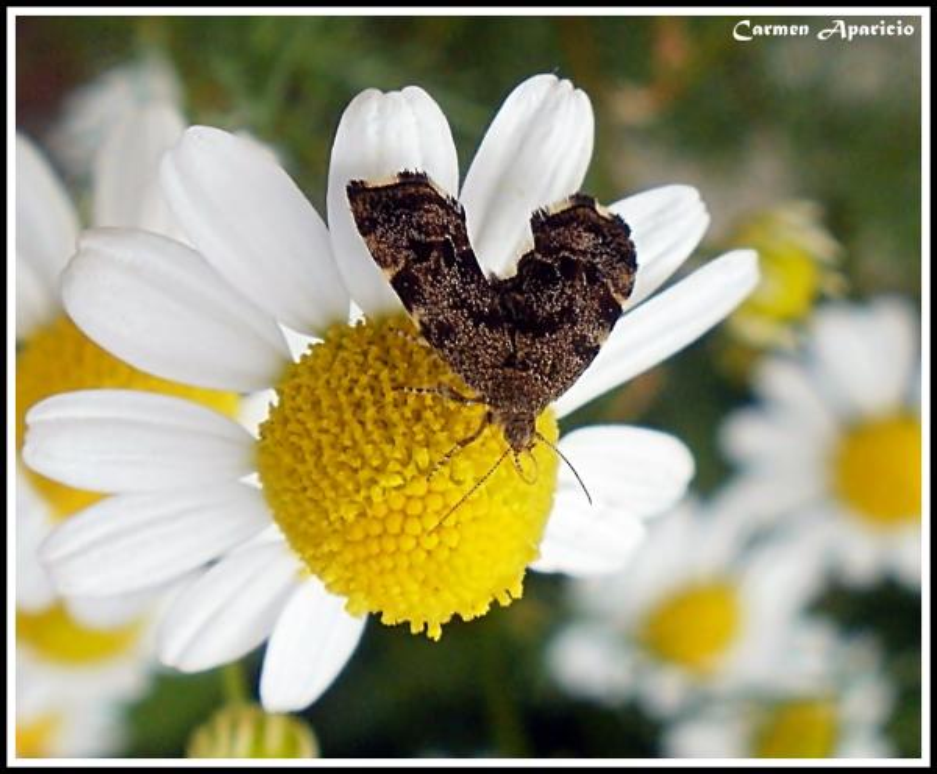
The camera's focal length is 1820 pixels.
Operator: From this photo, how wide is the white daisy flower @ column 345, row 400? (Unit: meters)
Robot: 0.018 m
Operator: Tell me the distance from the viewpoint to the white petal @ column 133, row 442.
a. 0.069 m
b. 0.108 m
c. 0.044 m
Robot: c
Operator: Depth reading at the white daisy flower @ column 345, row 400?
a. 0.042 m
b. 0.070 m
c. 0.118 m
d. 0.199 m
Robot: a
